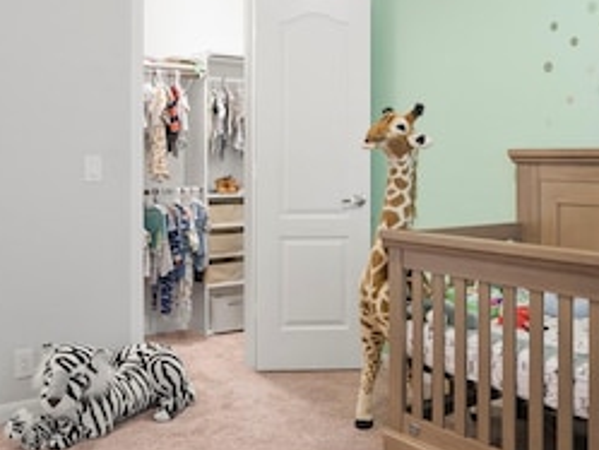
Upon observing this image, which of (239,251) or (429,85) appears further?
(239,251)

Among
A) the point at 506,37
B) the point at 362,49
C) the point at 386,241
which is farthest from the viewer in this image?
the point at 362,49

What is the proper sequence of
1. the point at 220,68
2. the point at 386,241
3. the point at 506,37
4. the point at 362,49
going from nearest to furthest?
the point at 386,241
the point at 506,37
the point at 362,49
the point at 220,68

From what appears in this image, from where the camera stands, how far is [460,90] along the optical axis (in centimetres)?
351

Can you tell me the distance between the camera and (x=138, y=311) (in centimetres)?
367

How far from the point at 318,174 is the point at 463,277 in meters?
1.59

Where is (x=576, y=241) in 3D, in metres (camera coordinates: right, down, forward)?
(1.07, 0.06, 2.92)

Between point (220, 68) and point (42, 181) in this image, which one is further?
point (220, 68)

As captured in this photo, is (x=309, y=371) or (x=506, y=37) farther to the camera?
(x=309, y=371)

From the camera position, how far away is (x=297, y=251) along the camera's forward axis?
395 cm

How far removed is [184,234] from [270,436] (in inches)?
77.2

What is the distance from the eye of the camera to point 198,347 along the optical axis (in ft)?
14.8

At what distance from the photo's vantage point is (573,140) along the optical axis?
2977mm

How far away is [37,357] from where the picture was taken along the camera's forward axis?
11.2 feet

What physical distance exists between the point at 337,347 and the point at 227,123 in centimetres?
172

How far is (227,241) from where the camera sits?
4925 mm

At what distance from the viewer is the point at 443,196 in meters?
3.65

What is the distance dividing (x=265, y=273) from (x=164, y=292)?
968 mm

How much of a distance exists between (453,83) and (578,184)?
897 millimetres

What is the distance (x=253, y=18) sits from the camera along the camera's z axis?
3.89 m

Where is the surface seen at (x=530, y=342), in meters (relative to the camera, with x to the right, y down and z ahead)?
(0.66, 0.33, 2.19)

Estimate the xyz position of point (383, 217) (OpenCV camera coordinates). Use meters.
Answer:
(0.33, -0.03, 2.97)

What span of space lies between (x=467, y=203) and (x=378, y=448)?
4.02 feet
